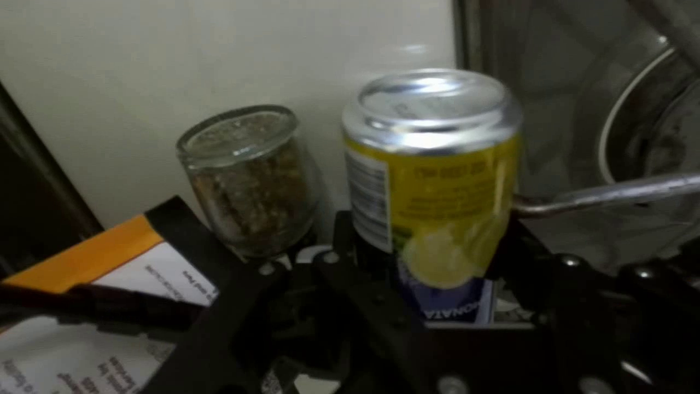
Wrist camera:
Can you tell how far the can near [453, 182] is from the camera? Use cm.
~11.1 cm.
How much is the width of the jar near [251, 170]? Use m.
~0.041 m.
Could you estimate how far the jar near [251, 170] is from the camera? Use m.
~0.133 m.
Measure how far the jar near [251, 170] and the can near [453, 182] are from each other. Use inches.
~2.6 in.
